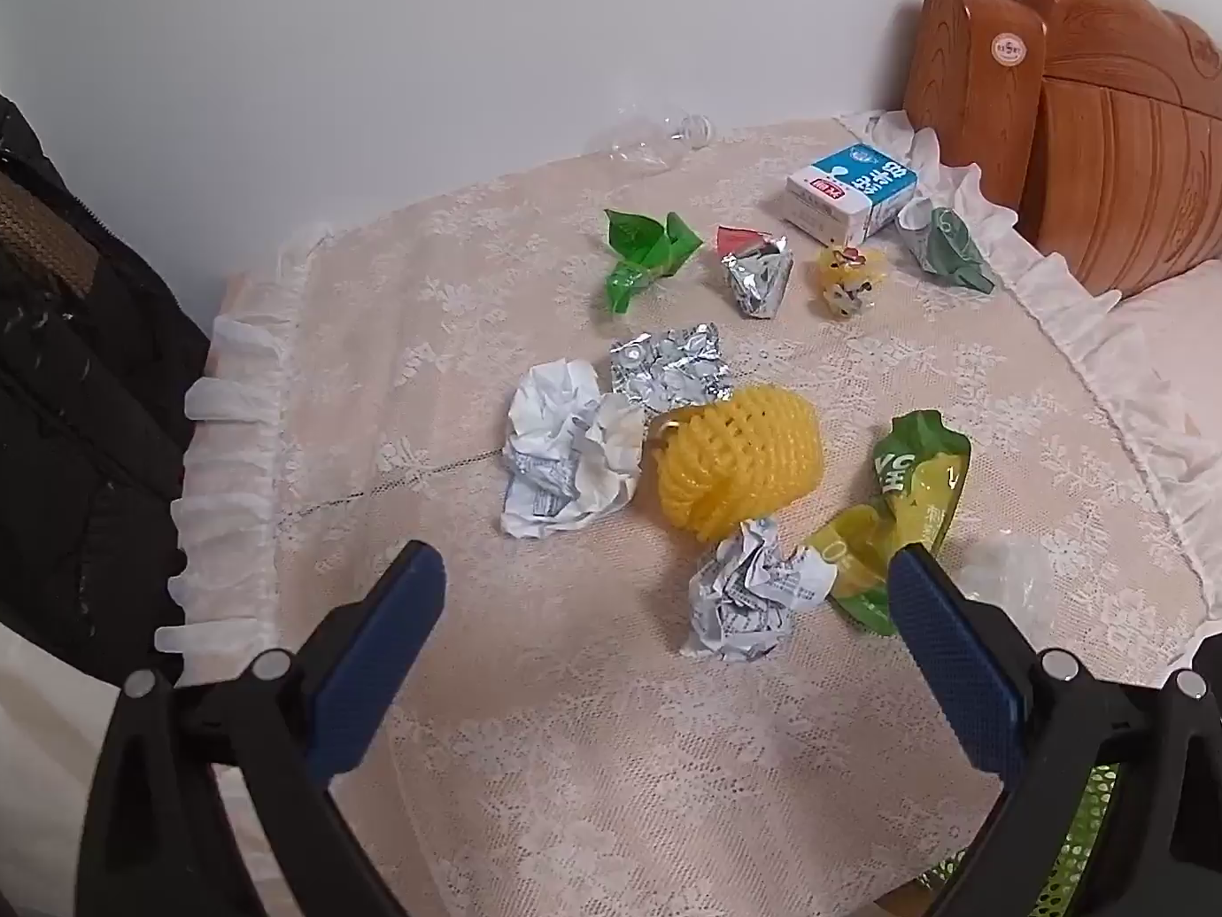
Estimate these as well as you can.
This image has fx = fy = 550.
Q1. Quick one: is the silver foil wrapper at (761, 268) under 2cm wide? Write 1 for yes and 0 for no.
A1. 0

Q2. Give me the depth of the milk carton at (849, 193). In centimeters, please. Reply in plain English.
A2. From the viewpoint of this photo, the milk carton at (849, 193) is 37.2cm away.

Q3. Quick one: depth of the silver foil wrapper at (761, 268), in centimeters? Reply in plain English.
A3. The camera sees the silver foil wrapper at (761, 268) at a depth of 34.4cm.

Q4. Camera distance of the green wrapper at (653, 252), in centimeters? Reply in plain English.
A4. Along the camera's viewing axis, the green wrapper at (653, 252) is 33.3cm out.

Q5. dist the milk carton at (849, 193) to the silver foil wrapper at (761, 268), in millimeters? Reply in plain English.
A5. The real-world distance between the milk carton at (849, 193) and the silver foil wrapper at (761, 268) is approximately 107mm.

